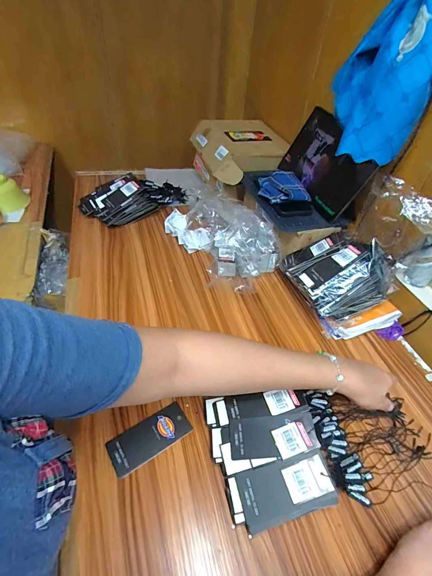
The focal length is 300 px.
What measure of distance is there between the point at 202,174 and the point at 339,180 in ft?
1.579

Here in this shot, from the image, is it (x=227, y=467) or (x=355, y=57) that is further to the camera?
(x=355, y=57)

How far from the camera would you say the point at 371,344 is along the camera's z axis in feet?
1.847

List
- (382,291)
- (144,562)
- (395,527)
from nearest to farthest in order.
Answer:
(144,562) < (395,527) < (382,291)

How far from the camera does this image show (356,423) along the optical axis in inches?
17.43

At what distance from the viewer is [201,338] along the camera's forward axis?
318mm

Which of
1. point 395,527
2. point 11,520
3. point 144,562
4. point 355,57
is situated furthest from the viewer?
point 355,57

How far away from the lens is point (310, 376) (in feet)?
1.137

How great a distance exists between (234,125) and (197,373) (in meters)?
0.826

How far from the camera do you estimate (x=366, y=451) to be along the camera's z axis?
16.33 inches

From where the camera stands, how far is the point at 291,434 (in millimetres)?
380

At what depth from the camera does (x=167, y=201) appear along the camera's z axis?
848 millimetres

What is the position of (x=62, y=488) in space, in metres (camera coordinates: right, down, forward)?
(-0.113, 0.147, 0.219)

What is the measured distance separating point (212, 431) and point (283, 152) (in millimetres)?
722

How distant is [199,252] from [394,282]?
1.406ft

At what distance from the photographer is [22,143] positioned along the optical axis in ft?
3.132

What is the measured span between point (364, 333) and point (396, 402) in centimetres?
13.4

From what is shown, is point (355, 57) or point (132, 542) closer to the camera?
point (132, 542)

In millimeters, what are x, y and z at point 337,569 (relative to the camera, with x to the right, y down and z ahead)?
(133, 310, 328)

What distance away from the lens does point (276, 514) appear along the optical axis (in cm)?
34.0

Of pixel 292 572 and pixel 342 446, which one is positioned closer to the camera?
pixel 292 572

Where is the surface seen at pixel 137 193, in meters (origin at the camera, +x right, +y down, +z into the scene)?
(-0.203, -0.245, 0.776)

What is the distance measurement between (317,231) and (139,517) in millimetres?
574
